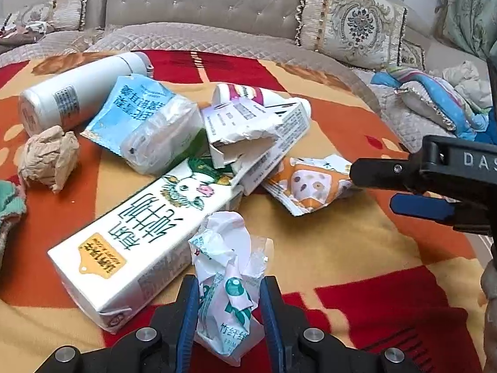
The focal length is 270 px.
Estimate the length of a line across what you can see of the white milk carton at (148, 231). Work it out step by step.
True size ≈ 5.2 cm
Opposite edges: (127, 199), (177, 275)
Size in pixels = √((177 - 127)² + (275 - 199)²) = 91 px
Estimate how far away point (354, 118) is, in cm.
38.8
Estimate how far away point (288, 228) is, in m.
0.21
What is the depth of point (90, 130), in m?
0.21
